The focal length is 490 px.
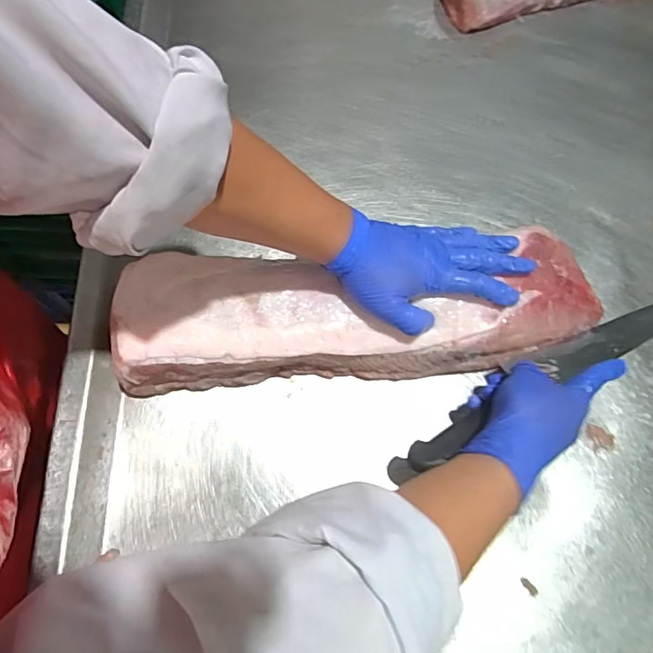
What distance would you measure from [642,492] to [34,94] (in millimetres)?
536

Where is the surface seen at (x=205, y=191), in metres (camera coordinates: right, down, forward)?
(-0.072, -0.080, 0.292)

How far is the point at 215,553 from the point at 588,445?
0.360m

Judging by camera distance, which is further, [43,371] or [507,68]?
[507,68]

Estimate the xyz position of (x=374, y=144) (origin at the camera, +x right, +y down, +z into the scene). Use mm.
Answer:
(58, -218, 592)

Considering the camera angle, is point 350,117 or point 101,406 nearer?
point 101,406

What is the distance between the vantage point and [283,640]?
0.235m

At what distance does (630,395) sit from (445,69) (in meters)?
0.460

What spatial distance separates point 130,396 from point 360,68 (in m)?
0.497

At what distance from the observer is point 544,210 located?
21.86 inches

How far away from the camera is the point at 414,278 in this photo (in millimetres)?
419

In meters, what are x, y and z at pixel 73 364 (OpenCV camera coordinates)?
(-0.233, 0.035, 0.453)

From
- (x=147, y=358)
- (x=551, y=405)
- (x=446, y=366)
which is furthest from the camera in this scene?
(x=446, y=366)

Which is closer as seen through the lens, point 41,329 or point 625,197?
point 41,329

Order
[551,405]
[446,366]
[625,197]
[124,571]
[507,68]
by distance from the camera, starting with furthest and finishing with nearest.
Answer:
[507,68], [625,197], [446,366], [551,405], [124,571]

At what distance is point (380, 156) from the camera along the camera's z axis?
58.6cm

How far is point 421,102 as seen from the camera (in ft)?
2.029

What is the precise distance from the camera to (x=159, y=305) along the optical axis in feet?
1.417

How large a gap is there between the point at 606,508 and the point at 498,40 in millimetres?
592

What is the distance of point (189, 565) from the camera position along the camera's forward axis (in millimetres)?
263

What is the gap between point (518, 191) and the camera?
1.858 ft

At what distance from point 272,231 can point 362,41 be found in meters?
0.439

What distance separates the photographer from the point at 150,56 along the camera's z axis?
0.275 meters
